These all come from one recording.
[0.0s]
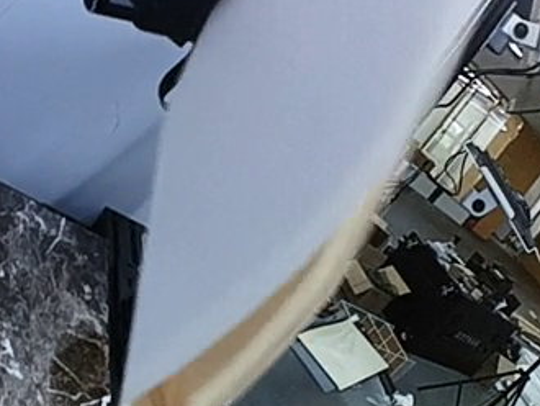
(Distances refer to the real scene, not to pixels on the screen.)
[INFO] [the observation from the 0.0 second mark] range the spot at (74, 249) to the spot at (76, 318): 11.6 centimeters
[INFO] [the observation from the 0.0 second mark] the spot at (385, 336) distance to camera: 310.4 centimeters
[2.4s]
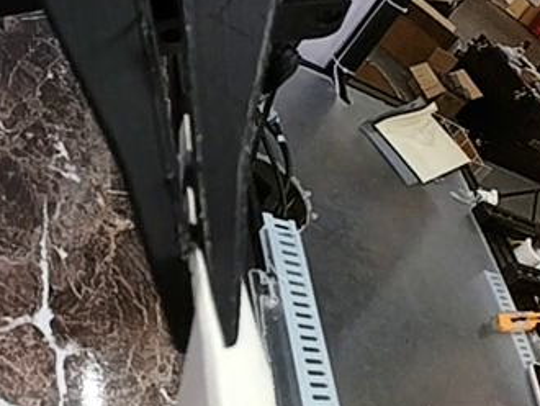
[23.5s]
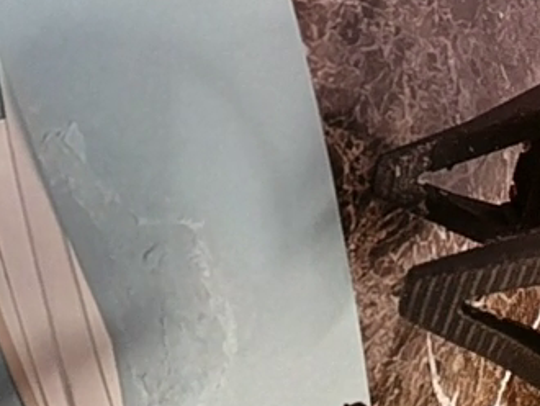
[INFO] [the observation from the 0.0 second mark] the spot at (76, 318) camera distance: 55.6 centimeters
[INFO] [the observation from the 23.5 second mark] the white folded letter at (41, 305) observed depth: 11.2 centimeters
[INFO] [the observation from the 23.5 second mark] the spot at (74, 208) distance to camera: 11.6 centimeters
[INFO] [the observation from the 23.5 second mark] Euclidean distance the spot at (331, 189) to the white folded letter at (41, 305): 9.3 centimeters
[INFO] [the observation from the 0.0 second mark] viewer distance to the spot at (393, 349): 301.1 centimeters
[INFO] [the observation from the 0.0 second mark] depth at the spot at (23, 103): 66.1 centimeters
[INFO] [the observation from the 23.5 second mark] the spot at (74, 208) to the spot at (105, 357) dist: 3.5 centimeters
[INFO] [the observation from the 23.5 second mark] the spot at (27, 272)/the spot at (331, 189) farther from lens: the spot at (331, 189)
